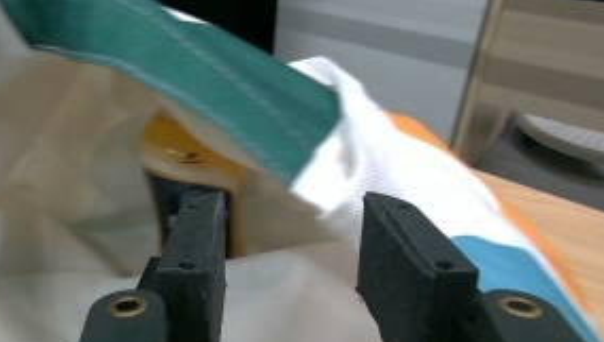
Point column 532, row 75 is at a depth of 1.3 metres.
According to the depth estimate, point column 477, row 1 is 1.3 metres from the camera.
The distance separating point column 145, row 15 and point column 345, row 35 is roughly 1.5 metres.
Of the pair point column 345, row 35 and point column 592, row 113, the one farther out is point column 345, row 35.
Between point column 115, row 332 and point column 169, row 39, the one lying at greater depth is point column 169, row 39.
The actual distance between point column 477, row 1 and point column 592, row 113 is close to 0.4 metres.
